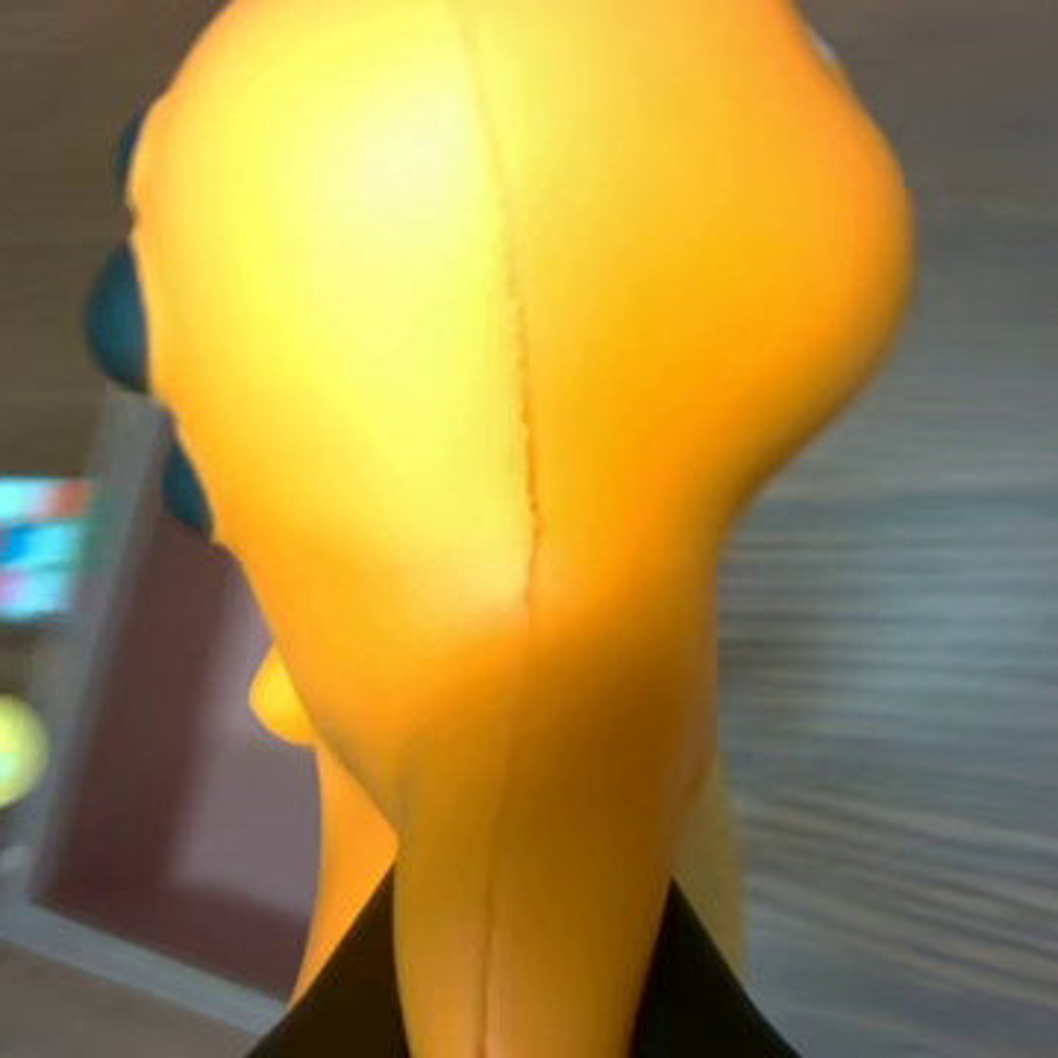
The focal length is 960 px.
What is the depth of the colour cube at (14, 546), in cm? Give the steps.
Physical size ≈ 6.0 cm
Endpoints: (14, 480), (14, 621)
Apparent size = 621 − 480 = 141 px
Depth = focal length × physical size ÷ apparent size = 960 × 6.0 ÷ 141 = 40.9 cm
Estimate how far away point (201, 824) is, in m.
0.401
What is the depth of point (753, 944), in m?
0.328
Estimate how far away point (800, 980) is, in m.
0.321
